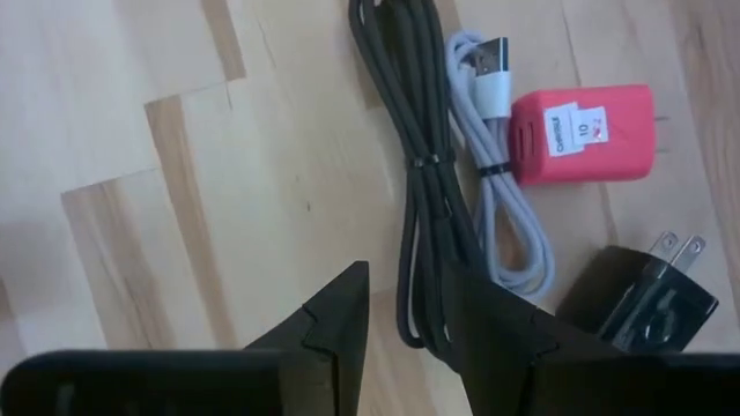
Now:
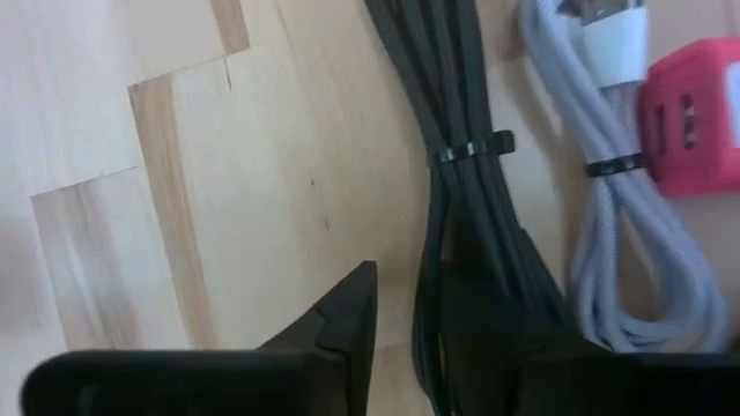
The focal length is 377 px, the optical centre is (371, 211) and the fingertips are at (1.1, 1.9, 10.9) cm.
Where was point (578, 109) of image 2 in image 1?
[471, 132]
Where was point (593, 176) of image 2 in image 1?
[482, 176]
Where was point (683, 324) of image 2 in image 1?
[533, 272]
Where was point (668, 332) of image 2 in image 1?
[525, 277]
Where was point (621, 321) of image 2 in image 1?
[499, 272]
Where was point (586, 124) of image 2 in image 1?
[476, 142]
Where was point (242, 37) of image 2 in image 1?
[240, 68]
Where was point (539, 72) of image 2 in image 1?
[451, 107]
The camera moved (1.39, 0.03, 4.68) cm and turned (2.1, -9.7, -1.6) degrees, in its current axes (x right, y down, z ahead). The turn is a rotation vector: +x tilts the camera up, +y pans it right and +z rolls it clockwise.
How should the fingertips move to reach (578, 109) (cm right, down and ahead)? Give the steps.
In image 1: (471, 132)
Lens distortion: small
Without the rotation = (471, 132) rotated by (-2.1, 9.7, 1.6) degrees = (544, 146)
Shift in y = 146 - 109 = 37 px
Pixels from centre = 146 - 211 = -65 px
Depth = (focal length × move down - pixels from centre × move ahead) / shift = (377 × 0.03 - (-65) × 4.68) / 37 = (11.31 - (-304.2)) / 37 = 315.51 / 37 = 8.5 cm
Right of the camera = (x - centre x) × depth / focal length = (578 - 371) × 8.5 / 377 = 4.7 cm
Down from the camera = (y - centre y) × depth / focal length = (109 - 211) × 8.5 / 377 = -2.3 cm
From the fingertips = (right, down, depth) - fingertips = (4.7, -2.3, 8.5) - (1.1, 1.9, 10.9) = (3.6, -4.2, -2.4) cm
Is that point where the fingertips would close? no
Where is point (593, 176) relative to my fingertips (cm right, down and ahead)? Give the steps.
In image 1: (482, 176)
Lens distortion: small
Without the rotation = (482, 176) rotated by (-2.1, 9.7, 1.6) degrees = (556, 192)
Shift in x = 556 - 593 = -37 px
Pixels from centre = 556 - 371 = 185 px
Depth = (focal length × move right - pixels from centre × move ahead) / shift = (377 × 1.39 - 185 × 4.68) / (-37) = (524.03 - 865.8) / (-37) = -341.77 / (-37) = 9.2 cm
Right of the camera = (x - centre x) × depth / focal length = (593 - 371) × 9.2 / 377 = 5.4 cm
Down from the camera = (y - centre y) × depth / focal length = (176 - 211) × 9.2 / 377 = -0.9 cm
From the fingertips = (right, down, depth) - fingertips = (5.4, -0.9, 9.2) - (1.1, 1.9, 10.9) = (4.3, -2.8, -1.7) cm
Is that point where the fingertips would close? no
